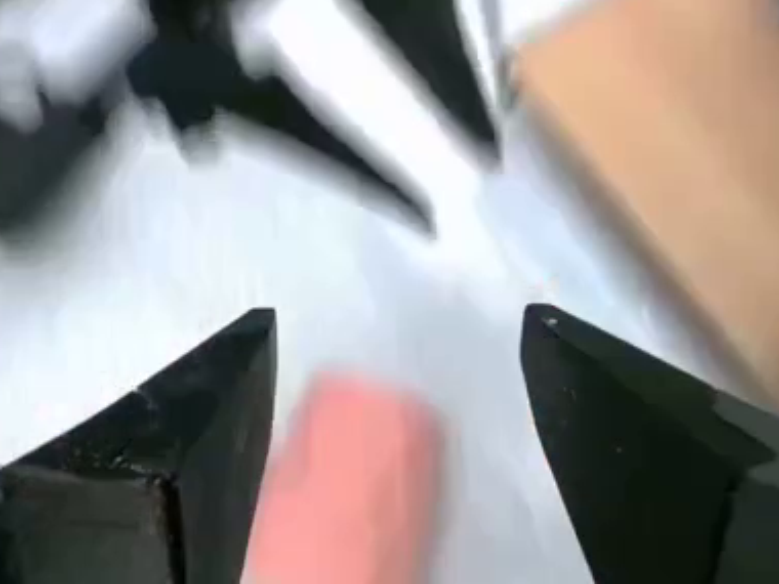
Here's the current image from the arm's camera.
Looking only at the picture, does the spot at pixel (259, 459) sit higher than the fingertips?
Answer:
No.
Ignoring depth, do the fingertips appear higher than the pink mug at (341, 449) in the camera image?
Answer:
Yes.
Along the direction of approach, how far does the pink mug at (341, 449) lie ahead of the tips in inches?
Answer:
Around 8.0 inches.
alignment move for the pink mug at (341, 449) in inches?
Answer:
Left 0.3 inches, down 7.6 inches.
